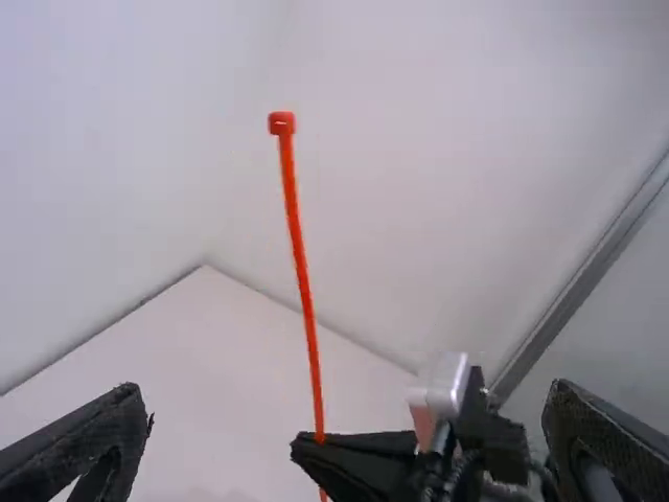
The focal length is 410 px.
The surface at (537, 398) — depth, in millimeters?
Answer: 992mm
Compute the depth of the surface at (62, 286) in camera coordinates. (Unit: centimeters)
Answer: 55.5cm
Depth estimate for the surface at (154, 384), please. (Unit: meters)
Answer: 0.641m
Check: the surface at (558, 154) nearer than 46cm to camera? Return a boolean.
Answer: false
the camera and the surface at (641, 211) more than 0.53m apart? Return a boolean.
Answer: true
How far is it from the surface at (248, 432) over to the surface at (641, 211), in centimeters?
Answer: 85.5cm
